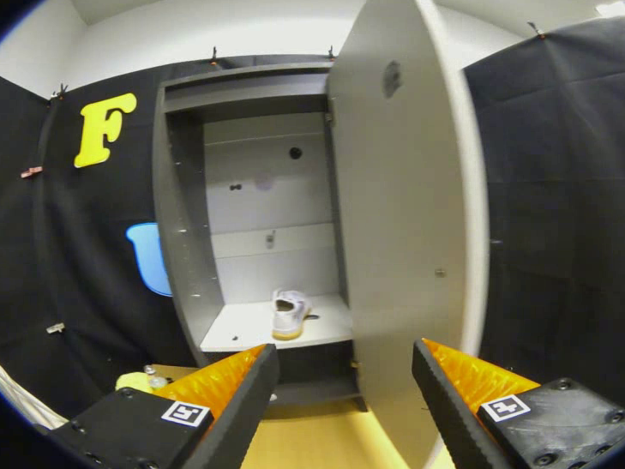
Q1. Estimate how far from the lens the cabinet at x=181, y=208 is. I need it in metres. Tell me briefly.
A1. Roughly 0.564 m.

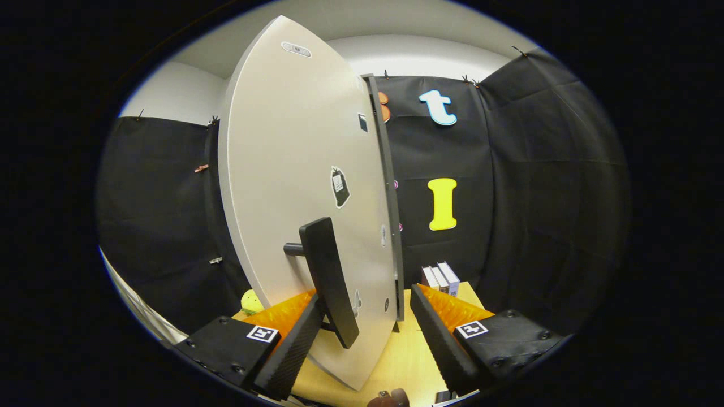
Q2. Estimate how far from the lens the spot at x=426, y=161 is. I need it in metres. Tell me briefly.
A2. Roughly 0.871 m.

